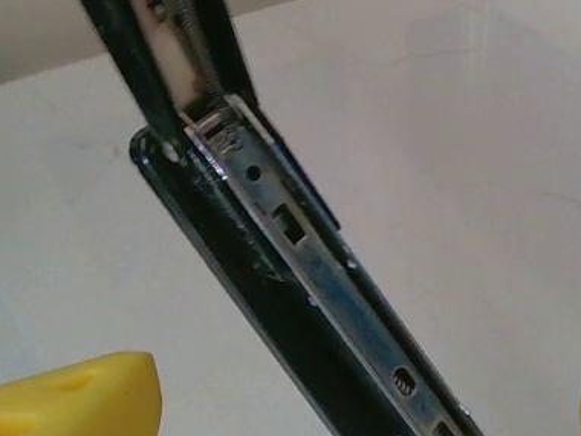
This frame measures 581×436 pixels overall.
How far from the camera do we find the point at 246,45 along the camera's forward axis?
0.612 m

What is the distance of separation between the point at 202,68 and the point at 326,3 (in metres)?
0.570

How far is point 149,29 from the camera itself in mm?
118

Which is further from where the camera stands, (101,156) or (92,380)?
(101,156)

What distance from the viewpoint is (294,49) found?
1.948ft

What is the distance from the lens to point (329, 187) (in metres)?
0.444

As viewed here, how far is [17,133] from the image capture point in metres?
0.546

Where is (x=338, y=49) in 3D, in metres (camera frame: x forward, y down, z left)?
(0.584, -0.167, -0.048)

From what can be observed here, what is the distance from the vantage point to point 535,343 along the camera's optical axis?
328mm

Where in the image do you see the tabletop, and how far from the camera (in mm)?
(564, 138), 445 mm

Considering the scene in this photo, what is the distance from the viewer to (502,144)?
0.451 m

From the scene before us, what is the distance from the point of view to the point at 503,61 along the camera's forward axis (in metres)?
0.532

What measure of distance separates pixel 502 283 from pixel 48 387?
0.320 meters

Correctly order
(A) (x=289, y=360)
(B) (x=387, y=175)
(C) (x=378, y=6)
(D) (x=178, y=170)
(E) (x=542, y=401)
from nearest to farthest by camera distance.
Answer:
(D) (x=178, y=170) < (A) (x=289, y=360) < (E) (x=542, y=401) < (B) (x=387, y=175) < (C) (x=378, y=6)

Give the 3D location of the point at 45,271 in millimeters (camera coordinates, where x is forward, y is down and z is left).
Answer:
(423, 34, 161)

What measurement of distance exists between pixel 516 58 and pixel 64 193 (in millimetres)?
406

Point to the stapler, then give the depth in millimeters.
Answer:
[320, 291], 152 millimeters

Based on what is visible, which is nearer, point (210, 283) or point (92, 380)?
point (92, 380)
